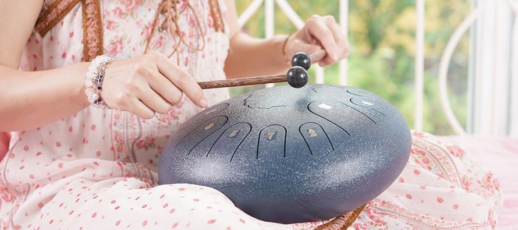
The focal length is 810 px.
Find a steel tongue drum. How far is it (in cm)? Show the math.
Pixel: (293, 151)
Edges: (160, 158), (410, 145)
Apparent size = √((410 − 160)² + (158 − 145)²) = 250 px
True size ≈ 30.0 cm
Depth = focal length × true size ÷ apparent size = 810 × 30.0 ÷ 250 = 97.2 cm
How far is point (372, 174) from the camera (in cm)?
96.4
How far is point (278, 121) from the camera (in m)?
0.993
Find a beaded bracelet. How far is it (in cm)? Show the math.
Pixel: (96, 81)
Edges: (94, 106), (99, 55)
Apparent size = √((99 − 94)² + (106 − 55)²) = 51 px
True size ≈ 6.6 cm
Depth = focal length × true size ÷ apparent size = 810 × 6.6 ÷ 51 = 104.8 cm
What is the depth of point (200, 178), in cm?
97.4
